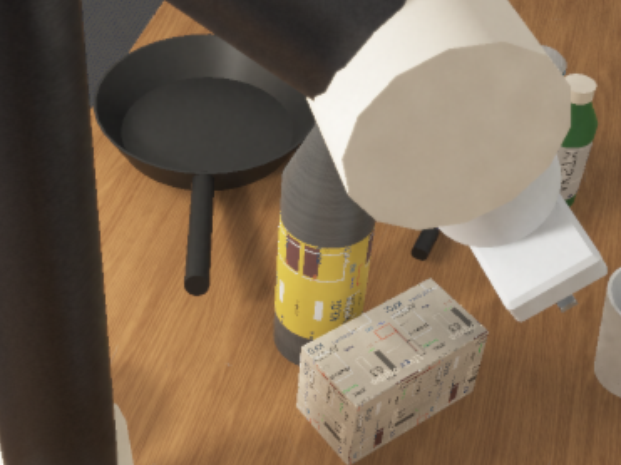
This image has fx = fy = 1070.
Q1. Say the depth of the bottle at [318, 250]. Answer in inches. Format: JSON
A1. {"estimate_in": 32.7}

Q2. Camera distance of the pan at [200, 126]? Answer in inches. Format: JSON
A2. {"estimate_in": 45.4}

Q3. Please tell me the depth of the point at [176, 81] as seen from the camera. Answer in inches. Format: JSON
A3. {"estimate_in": 47.5}

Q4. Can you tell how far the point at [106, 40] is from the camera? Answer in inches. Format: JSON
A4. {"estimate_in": 97.6}

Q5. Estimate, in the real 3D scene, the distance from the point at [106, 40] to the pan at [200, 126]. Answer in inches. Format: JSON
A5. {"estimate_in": 55.8}

